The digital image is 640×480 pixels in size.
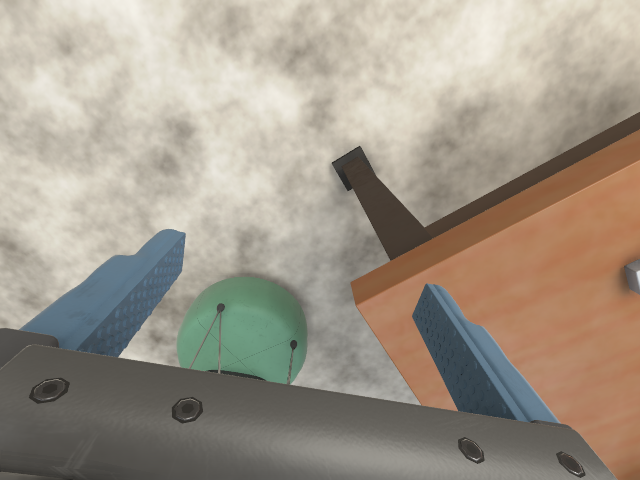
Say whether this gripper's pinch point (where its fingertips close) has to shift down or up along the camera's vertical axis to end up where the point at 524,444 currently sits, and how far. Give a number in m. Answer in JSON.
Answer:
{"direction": "down", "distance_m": 0.023}

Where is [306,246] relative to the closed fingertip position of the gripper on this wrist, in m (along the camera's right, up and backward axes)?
(-0.049, -0.009, -1.189)

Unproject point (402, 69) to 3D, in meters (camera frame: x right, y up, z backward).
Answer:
(0.278, 0.575, -1.100)

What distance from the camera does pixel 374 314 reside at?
419 millimetres

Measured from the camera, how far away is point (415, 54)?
1084mm

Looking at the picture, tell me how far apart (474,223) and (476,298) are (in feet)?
0.32

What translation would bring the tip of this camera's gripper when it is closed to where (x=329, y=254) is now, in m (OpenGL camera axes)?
(0.046, -0.043, -1.206)

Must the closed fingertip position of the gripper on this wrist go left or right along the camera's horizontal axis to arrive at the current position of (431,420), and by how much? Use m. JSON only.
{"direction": "right", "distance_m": 0.028}

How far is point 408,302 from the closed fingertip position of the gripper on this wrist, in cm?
29.4

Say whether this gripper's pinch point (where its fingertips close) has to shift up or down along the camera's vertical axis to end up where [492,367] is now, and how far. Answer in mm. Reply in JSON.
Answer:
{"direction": "down", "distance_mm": 24}

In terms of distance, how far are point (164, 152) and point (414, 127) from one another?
0.91 meters

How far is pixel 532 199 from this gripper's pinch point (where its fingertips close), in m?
0.37

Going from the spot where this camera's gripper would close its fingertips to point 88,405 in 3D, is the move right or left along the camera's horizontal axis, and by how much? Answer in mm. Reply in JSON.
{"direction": "left", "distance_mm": 29}

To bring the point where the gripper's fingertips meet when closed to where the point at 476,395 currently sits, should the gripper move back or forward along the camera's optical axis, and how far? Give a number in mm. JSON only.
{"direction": "back", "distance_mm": 47}

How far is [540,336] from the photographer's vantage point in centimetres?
44.2

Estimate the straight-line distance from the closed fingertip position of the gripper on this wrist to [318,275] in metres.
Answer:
1.25

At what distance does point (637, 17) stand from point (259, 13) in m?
1.23

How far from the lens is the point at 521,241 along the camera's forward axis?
0.39 metres

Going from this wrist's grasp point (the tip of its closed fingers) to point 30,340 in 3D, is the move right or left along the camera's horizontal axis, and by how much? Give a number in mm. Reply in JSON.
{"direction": "left", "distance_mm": 54}

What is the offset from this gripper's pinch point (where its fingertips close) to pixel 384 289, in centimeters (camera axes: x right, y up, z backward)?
(8.7, -4.5, -25.7)
